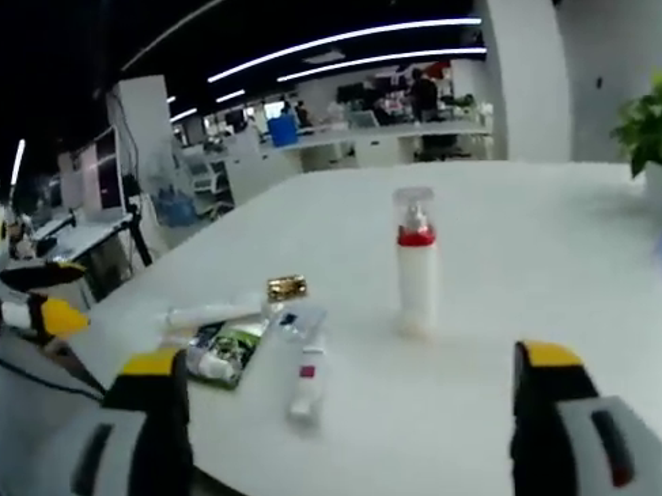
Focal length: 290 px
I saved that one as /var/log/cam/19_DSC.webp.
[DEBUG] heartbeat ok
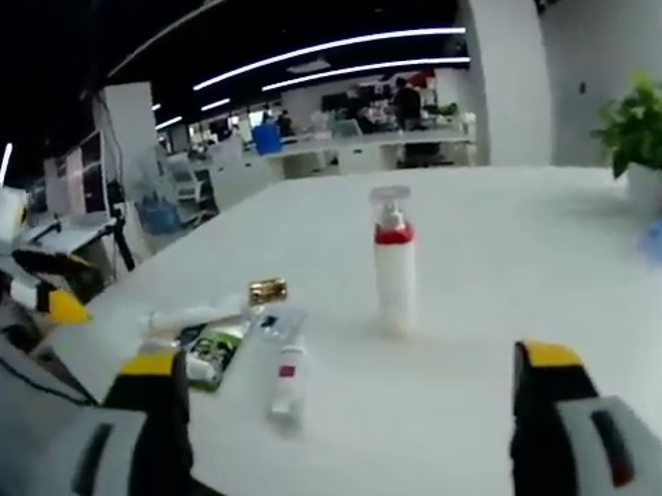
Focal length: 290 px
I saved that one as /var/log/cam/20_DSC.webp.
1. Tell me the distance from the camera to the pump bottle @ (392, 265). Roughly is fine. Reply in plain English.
Estimated at 0.3 m.
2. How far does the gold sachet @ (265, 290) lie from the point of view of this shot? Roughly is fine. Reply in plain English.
About 0.5 m.
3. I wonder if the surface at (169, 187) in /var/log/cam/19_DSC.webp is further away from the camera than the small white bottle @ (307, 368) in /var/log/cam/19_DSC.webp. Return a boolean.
true
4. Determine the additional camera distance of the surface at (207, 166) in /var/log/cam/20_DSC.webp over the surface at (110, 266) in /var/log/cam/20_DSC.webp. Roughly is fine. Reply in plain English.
It's 1.2 m deeper.
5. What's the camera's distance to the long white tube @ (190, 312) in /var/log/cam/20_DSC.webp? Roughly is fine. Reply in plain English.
Roughly 0.4 m.
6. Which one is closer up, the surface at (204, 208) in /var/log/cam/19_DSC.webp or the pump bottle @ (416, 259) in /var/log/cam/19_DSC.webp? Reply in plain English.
That would be the pump bottle @ (416, 259) in /var/log/cam/19_DSC.webp.
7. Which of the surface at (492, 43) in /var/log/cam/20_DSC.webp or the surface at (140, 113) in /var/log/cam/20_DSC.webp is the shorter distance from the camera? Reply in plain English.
Going with the surface at (492, 43) in /var/log/cam/20_DSC.webp.
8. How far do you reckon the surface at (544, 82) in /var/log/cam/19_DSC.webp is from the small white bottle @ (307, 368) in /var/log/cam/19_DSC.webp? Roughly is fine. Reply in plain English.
Close to 2.9 m.
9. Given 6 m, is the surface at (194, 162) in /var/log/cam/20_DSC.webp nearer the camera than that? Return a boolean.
true
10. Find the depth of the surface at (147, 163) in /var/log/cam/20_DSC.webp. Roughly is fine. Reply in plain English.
3.4 m.
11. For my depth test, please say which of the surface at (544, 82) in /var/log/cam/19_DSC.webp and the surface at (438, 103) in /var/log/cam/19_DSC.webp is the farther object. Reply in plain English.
I think the surface at (438, 103) in /var/log/cam/19_DSC.webp.
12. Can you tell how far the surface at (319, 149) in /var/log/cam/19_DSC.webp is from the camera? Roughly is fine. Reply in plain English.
Depth: 3.6 m.
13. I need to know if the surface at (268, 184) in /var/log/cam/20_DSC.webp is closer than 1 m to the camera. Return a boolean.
false
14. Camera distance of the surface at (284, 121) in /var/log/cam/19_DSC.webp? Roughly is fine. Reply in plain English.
Approximately 2.9 m.
